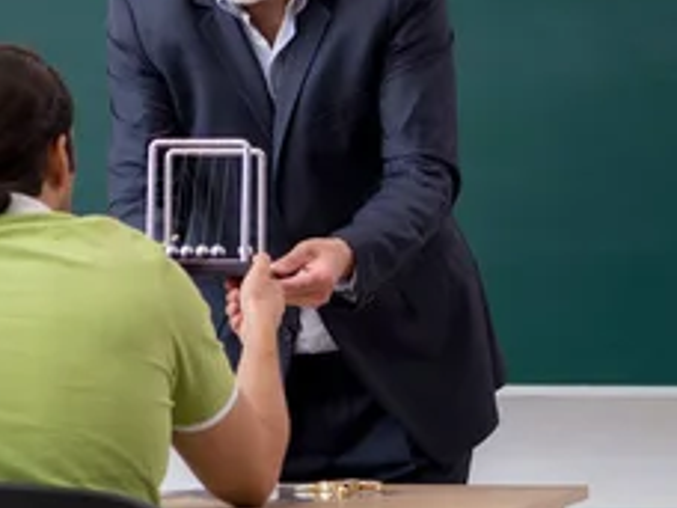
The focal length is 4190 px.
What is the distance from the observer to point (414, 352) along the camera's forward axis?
520cm

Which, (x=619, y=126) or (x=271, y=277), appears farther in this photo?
(x=619, y=126)

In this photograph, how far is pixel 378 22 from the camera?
518 cm

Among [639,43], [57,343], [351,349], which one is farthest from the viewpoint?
[639,43]

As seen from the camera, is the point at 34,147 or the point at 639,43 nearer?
the point at 34,147

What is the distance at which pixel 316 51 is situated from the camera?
5.16m

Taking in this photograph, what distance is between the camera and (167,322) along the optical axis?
4.00m

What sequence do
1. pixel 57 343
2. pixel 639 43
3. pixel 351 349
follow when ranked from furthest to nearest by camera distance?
pixel 639 43 → pixel 351 349 → pixel 57 343

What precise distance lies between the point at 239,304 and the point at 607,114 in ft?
10.2

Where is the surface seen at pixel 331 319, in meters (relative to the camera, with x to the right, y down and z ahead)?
(-0.01, 0.08, 5.09)

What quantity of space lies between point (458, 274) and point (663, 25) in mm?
2441

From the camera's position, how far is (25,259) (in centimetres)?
392

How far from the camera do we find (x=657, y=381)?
767 cm

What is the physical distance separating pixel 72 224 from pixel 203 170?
1.30m

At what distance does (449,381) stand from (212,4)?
0.56m

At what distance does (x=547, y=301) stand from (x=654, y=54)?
1.62 ft

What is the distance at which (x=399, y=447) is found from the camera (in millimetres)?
5229

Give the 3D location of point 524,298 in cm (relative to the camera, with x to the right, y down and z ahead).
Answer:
(34, 8, 772)

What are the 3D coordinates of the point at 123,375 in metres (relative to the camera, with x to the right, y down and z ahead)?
(-0.20, 0.11, 3.94)

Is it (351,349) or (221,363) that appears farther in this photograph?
(351,349)

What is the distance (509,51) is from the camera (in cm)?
772

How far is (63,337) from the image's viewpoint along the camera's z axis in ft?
12.8

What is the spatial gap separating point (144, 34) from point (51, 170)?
1.14 metres
